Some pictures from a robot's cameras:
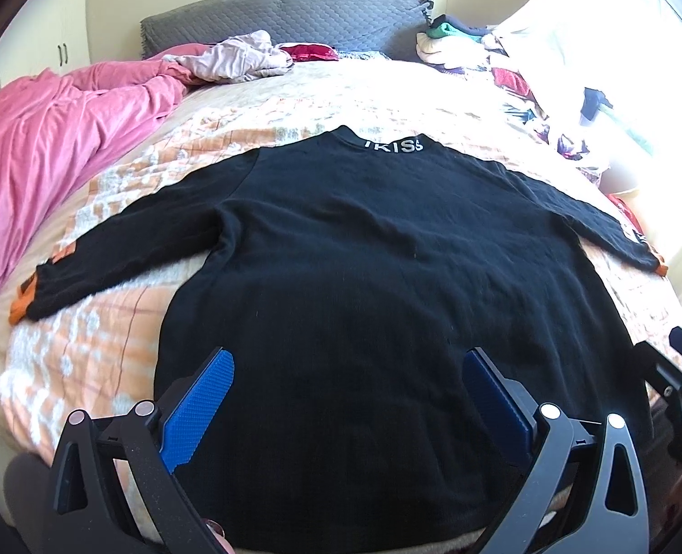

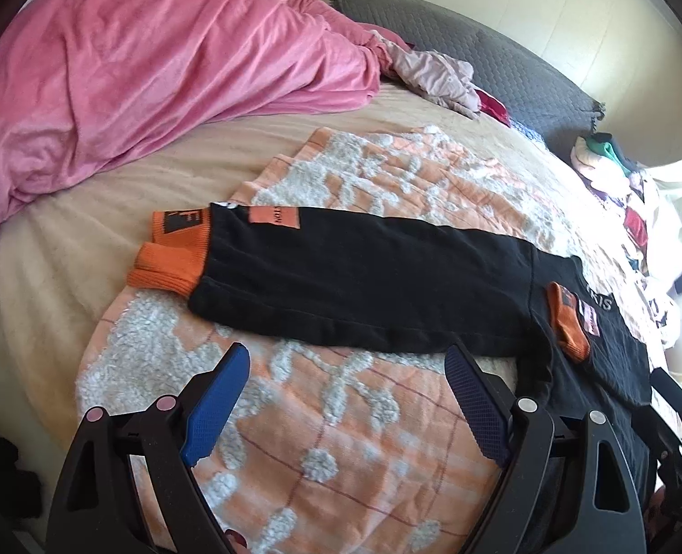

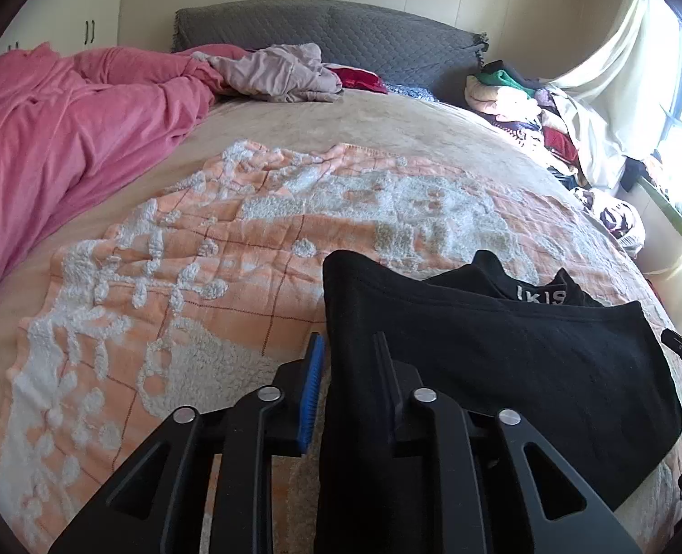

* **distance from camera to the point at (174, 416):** 61 mm
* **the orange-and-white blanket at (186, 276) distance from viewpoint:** 194 mm
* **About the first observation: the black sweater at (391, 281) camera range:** 194 mm
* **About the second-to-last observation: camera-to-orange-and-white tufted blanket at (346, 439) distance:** 129 mm
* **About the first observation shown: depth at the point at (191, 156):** 356 mm
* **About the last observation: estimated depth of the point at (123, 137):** 303 mm
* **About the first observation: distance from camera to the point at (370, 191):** 289 mm
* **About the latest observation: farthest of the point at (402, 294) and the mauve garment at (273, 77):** the mauve garment at (273, 77)
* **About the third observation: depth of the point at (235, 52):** 760 mm
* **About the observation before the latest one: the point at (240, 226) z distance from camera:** 197 mm
